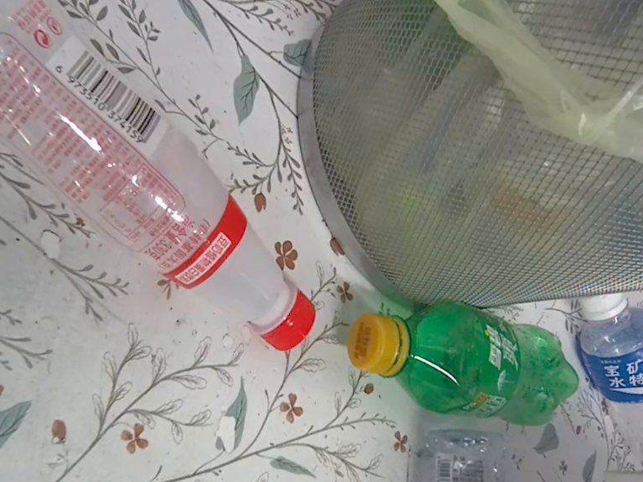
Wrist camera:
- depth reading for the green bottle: 31.0 centimeters
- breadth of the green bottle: 5.6 centimeters
